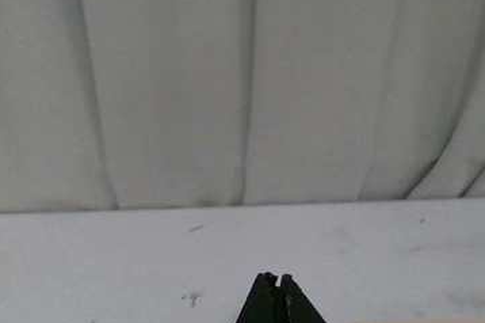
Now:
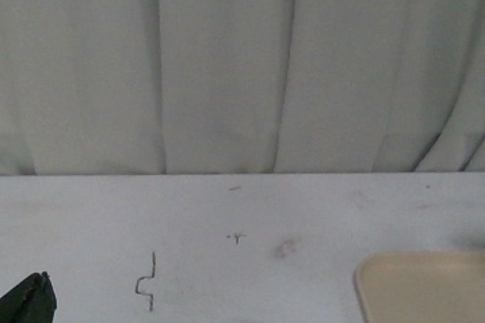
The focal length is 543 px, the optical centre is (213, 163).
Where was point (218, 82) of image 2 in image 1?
[167, 112]
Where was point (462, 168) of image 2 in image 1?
[463, 194]
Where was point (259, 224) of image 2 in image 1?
[221, 278]
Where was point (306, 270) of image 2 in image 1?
out of view
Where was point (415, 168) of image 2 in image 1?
[408, 195]
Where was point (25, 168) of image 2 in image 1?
out of view
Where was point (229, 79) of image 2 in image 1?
[180, 108]
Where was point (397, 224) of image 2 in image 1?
[385, 274]
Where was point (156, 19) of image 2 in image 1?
[83, 42]
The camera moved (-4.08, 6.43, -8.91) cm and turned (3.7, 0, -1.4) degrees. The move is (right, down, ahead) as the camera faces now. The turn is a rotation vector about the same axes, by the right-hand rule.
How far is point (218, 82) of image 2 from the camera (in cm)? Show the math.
Same point in image 1: (167, 112)
Lens distortion: small
Without the rotation = (167, 112) rotated by (-3.7, 0, 1.4) degrees = (168, 146)
Parallax in y = 146 - 82 = 64 px
Pixels from centre = 146 - 163 = -17 px
Depth = (focal length * move down - pixels from centre * move ahead) / parallax = (543 * 6.43 - (-17) * (-8.91)) / 64 = (3491.49 - 151.47) / 64 = 3340.02 / 64 = 52.2 cm
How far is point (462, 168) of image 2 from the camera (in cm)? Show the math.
Same point in image 1: (463, 194)
Lens distortion: small
Without the rotation = (463, 194) rotated by (-3.7, 0, 1.4) degrees = (463, 236)
Parallax in y = 236 - 168 = 68 px
Pixels from centre = 236 - 163 = 73 px
Depth = (focal length * move down - pixels from centre * move ahead) / parallax = (543 * 6.43 - 73 * (-8.91)) / 68 = (3491.49 - (-650.43)) / 68 = 4141.92 / 68 = 60.9 cm
